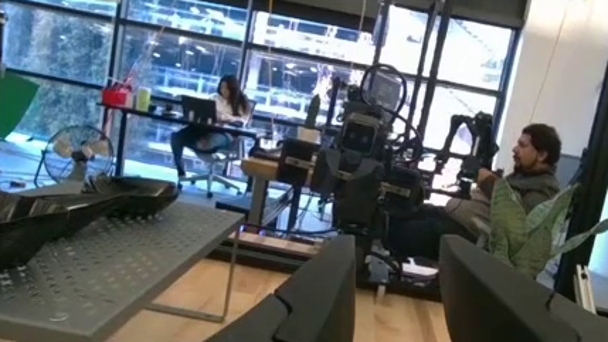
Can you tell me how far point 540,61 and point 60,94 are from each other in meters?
4.22

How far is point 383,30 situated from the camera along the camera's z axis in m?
3.87

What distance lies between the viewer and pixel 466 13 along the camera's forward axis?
3.77 m

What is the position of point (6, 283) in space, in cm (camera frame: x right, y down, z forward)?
(-18.2, 6.9, 30.3)

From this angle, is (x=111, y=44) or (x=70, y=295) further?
(x=111, y=44)

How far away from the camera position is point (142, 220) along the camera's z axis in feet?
1.55

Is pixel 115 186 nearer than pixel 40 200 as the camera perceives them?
No

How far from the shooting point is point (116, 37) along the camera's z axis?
14.257ft

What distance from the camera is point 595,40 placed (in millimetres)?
3458

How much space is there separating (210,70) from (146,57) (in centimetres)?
59.2

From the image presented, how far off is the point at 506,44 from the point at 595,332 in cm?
416.4

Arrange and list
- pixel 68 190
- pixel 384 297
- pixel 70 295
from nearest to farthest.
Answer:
pixel 70 295 < pixel 68 190 < pixel 384 297

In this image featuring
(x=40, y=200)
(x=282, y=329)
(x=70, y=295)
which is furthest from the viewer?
(x=40, y=200)

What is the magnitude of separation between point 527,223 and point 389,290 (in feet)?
0.89

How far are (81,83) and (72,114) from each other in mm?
293

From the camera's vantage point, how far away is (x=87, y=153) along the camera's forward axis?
409.2 centimetres

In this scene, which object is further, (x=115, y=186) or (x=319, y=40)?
(x=319, y=40)

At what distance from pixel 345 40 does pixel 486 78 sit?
4.152ft

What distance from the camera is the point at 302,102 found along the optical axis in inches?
162.51

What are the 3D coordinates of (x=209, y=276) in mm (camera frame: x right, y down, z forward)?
(-141, 159, 712)

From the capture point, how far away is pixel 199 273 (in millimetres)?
719

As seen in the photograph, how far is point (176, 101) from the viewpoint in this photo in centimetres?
428.1

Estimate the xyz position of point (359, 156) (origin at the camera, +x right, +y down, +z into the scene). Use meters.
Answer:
(0.075, -0.019, 0.612)
